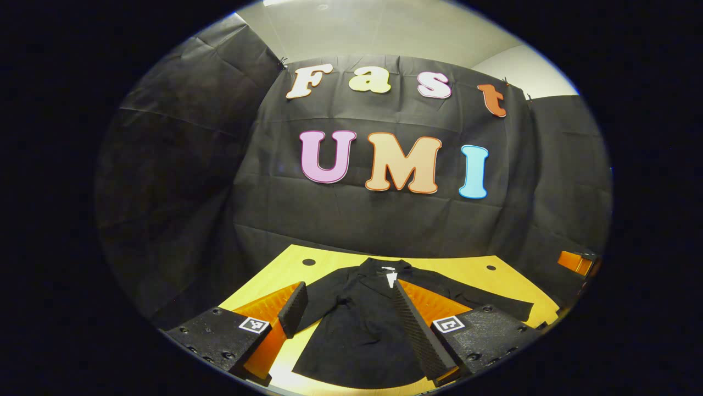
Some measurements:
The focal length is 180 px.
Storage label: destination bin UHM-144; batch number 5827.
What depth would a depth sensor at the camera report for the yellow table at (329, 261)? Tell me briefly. Around 631 mm.
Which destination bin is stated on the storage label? UHM-144
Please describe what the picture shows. A fisheye view shows a gripper above a black long-sleeved garment laid on a yellow table, with colourful letters reading "Fast UMI" on a black backdrop behind it.
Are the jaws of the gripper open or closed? The jaws of the gripper are open.
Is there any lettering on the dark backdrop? Yes, there is.
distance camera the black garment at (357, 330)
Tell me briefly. Estimated at 283 mm.
